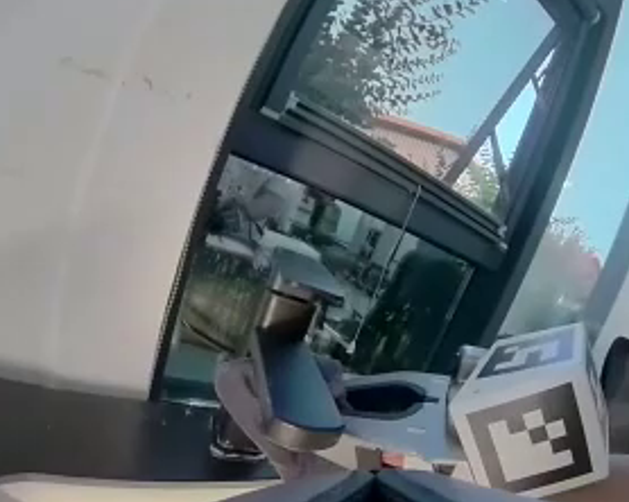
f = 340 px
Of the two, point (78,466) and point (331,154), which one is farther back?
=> point (331,154)
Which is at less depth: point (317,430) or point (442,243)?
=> point (317,430)
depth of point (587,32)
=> around 800 mm
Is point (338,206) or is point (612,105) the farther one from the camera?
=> point (612,105)
